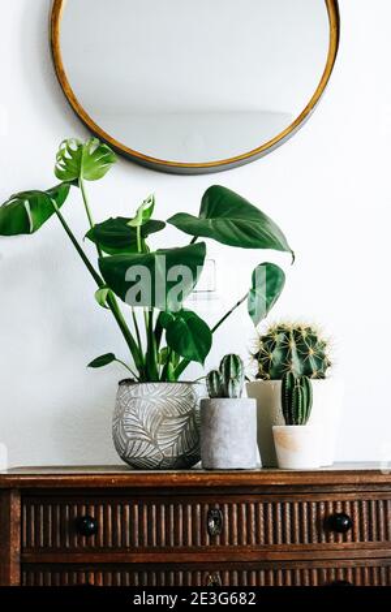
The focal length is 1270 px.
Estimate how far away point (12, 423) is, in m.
2.588
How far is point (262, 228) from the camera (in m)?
2.188
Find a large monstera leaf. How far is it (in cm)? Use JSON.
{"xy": [232, 222], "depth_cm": 219.3}
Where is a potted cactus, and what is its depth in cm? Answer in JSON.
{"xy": [300, 363], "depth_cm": 230.7}
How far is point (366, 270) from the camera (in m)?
2.650
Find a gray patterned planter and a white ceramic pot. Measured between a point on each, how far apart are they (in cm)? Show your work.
Gray patterned planter: pixel (158, 425), depth ≈ 228.6 cm
White ceramic pot: pixel (318, 416), depth ≈ 229.7 cm
Difference in the image plane ≈ 29.0 cm
Depth difference = 229.7 - 228.6 = 1.1 cm
Distance = √(difference in the image plane² + depth difference²) = √(29.0² + 1.1²) = 29.0 cm
